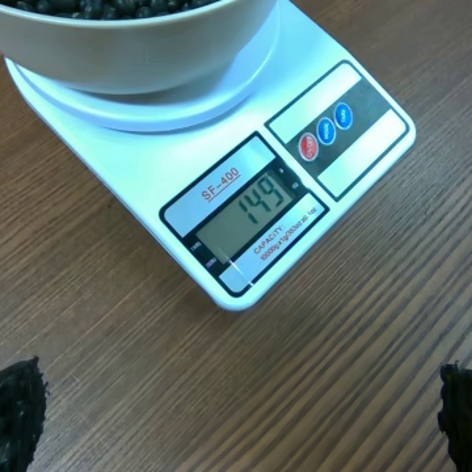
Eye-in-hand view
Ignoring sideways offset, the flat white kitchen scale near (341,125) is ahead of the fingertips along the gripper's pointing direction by 6.4 inches.
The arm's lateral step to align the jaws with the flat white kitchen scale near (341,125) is 1.9 inches right.
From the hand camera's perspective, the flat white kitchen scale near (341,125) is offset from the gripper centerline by 1.0 inches up.
